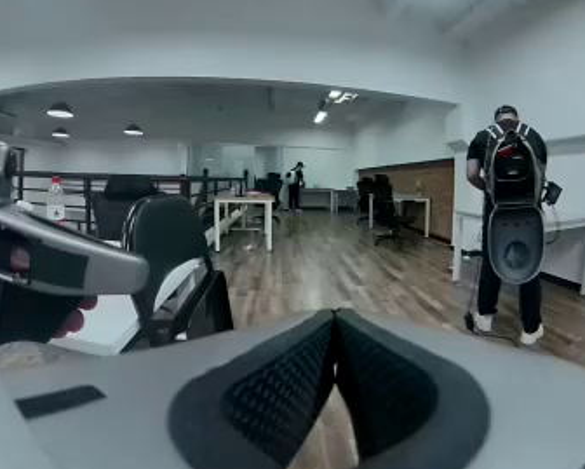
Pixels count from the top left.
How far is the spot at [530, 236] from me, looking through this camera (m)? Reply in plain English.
Maybe 1.19 m.
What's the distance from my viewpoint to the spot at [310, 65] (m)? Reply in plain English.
2.76 m.
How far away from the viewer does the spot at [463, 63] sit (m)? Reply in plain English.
Depth: 2.74 m.
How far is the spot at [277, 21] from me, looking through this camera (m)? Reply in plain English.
Somewhere near 2.63 m.
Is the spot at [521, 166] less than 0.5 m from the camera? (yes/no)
no
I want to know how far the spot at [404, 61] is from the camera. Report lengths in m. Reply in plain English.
That's 2.75 m.
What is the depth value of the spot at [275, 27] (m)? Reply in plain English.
It's 2.65 m away.
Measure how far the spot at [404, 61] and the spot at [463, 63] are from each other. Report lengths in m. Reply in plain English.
Straight line: 0.99 m.
